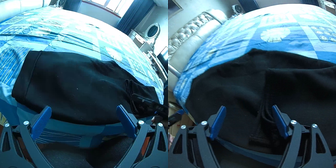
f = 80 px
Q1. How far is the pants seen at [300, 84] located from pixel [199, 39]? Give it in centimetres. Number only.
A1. 130.9

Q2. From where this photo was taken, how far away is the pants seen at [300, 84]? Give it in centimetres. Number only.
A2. 11.2

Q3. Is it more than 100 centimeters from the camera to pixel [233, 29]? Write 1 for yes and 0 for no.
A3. 0

